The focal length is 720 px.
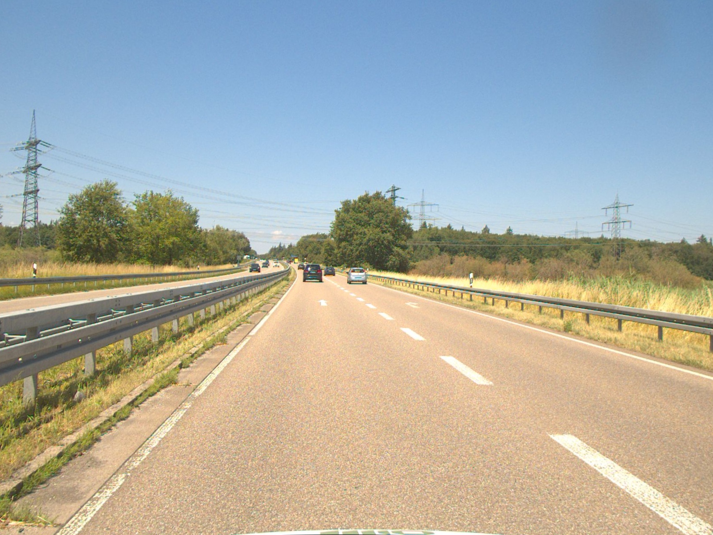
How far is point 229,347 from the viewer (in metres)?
13.6

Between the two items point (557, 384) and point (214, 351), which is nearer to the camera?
point (557, 384)

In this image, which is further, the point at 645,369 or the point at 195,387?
the point at 645,369

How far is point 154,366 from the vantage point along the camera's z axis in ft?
33.1

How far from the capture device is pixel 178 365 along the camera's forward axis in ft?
33.6

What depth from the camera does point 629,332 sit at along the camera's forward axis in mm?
17013

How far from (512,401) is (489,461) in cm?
279

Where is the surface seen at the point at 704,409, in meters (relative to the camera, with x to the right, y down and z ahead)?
(3.96, 1.54, 8.29)

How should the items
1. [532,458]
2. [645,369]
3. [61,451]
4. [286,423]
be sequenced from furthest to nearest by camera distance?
[645,369], [286,423], [532,458], [61,451]

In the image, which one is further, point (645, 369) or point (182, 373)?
point (645, 369)

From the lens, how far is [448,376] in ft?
34.2

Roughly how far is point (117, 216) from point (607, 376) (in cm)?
7107

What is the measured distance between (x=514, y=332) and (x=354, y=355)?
6.77 meters

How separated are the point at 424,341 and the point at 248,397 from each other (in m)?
7.38

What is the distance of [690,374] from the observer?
11186 millimetres

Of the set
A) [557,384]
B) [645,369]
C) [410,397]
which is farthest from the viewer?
[645,369]

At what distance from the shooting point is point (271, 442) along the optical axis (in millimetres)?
6277

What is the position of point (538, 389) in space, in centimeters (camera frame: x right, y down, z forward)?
(236, 151, 941)

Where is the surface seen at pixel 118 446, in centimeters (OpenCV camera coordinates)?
(-205, 147, 617)

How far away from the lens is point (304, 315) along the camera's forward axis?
22.7 m

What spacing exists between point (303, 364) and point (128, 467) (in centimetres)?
597

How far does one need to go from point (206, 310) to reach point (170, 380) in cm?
1039

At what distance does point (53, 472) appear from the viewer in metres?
5.09
